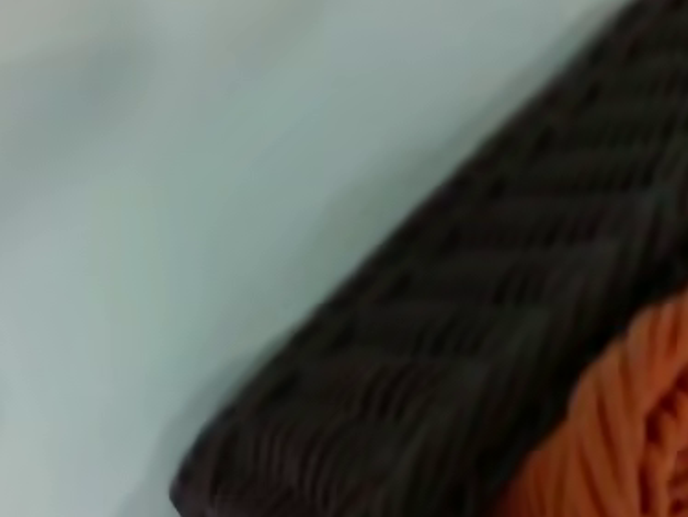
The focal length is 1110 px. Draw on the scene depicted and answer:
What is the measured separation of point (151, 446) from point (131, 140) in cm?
7.2

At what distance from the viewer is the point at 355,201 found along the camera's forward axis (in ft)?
0.858

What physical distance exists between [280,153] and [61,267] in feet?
0.181

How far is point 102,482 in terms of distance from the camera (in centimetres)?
25.5

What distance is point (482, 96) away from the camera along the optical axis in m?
0.267

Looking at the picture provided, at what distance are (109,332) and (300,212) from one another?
5.1cm

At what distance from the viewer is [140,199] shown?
24.4 cm

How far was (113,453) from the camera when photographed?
255 millimetres

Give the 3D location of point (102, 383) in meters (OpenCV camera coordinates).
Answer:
(-0.054, 0.028, 0.250)

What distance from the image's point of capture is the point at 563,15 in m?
0.270

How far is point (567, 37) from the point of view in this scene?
10.72 inches

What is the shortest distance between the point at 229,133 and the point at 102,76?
0.031 metres

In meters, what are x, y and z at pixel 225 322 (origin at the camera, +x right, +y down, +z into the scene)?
(-0.028, 0.015, 0.259)

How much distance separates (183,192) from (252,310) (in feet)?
0.108

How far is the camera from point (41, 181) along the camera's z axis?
0.232 meters

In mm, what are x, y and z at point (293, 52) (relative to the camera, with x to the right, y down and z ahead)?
(-11, -46, 250)

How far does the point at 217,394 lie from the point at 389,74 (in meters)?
0.085

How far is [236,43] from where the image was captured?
245 millimetres
